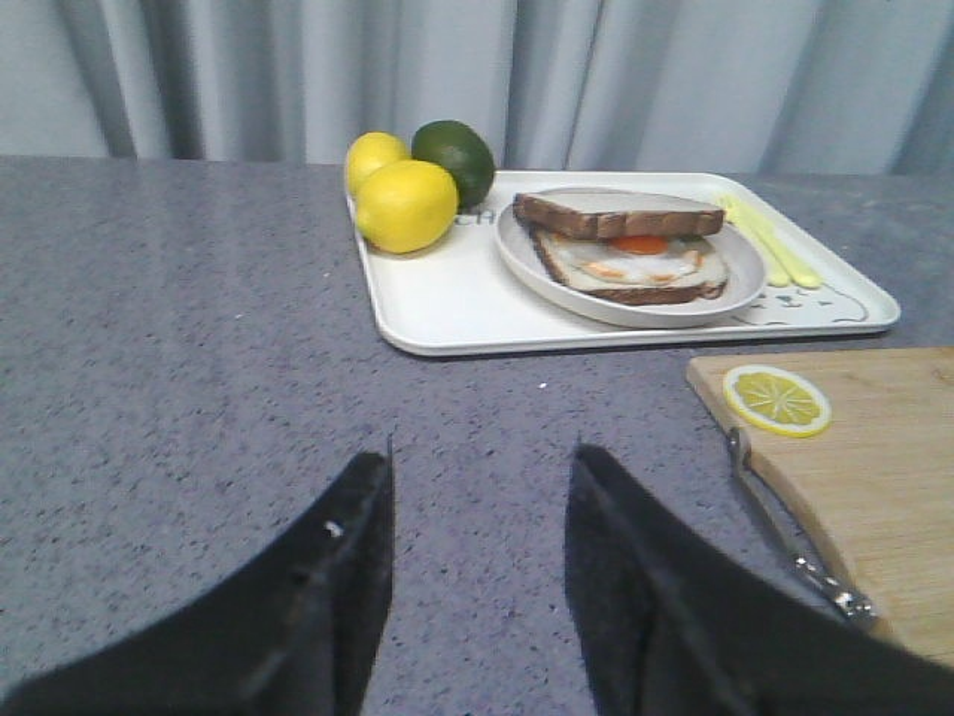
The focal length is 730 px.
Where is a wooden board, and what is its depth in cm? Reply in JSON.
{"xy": [866, 485], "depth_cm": 36.5}
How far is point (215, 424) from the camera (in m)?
0.373
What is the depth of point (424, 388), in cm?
41.4
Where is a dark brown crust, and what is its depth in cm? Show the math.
Pixel: (601, 224)
Endpoints: (514, 214), (721, 228)
Apparent span = √((721 − 514)² + (228 − 214)²) = 207 px
Real span ≈ 15.2 cm
Depth = focal length × real span ÷ apparent span = 730 × 15.2 ÷ 207 = 53.6 cm
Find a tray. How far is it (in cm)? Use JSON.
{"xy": [449, 299], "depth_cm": 49.6}
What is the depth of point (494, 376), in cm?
43.1
